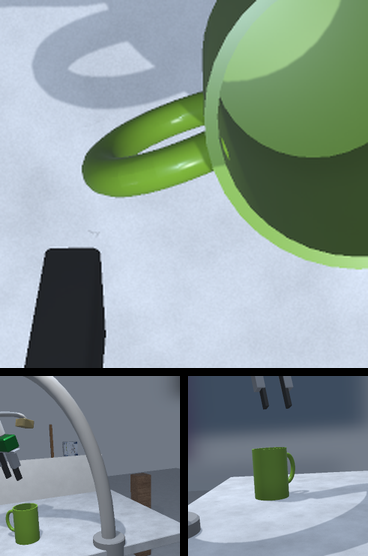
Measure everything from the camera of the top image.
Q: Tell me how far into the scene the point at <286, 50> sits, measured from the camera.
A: About 323 millimetres.
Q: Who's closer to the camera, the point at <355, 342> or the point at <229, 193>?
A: The point at <229, 193>.
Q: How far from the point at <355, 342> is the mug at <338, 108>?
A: About 82 millimetres.
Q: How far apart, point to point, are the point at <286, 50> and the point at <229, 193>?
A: About 101 millimetres.
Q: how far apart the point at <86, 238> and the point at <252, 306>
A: About 60 millimetres.
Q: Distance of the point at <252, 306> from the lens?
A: About 349 millimetres.
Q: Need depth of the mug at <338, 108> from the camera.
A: About 327 millimetres.
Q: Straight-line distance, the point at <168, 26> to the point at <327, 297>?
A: About 105 millimetres.
